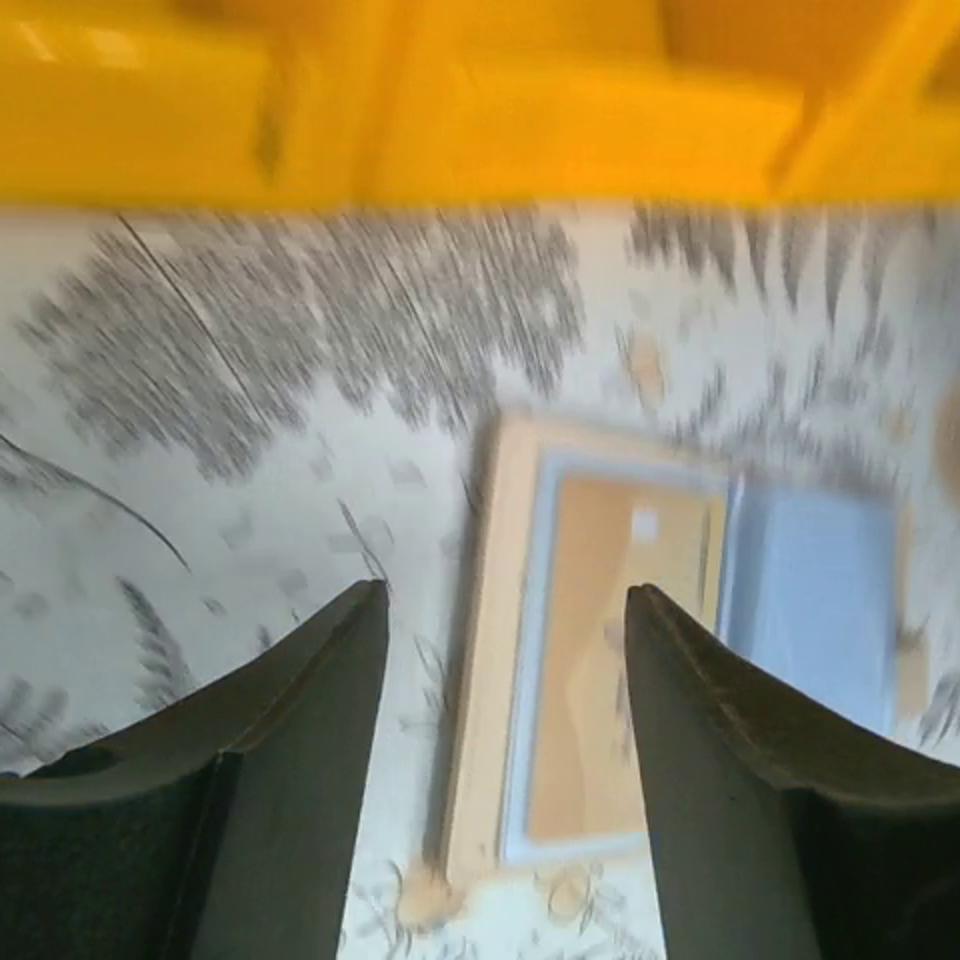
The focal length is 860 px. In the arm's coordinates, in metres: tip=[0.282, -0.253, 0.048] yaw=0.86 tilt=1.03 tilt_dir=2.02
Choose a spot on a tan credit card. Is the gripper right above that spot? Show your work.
Tan credit card: pixel (637, 539)
Going straight down, the gripper lands at: (401, 581)
Gap right in the picture ≈ 0.066 m
Gap up in the picture ≈ 0.008 m
Picture right, in the arm's axes = (cos(yaw), sin(yaw)) = (cos(0.86), sin(0.86)) = (0.652, 0.758)
Picture up, in the arm's axes = (-sin(yaw), cos(yaw)) = (-0.758, 0.652)
Move = gap right × picture right + gap up × picture up = 0.066 × (0.652, 0.758) + 0.008 × (-0.758, 0.652) = (0.037, 0.055) m
Goal = tip + move = (0.282, -0.253) + (0.037, 0.055) = (0.319, -0.198) m
Distance to move = √(0.037² + 0.055²) = 0.066 m
Lined up (within 0.02 m)? 0.066 ≥ 0.02, so no
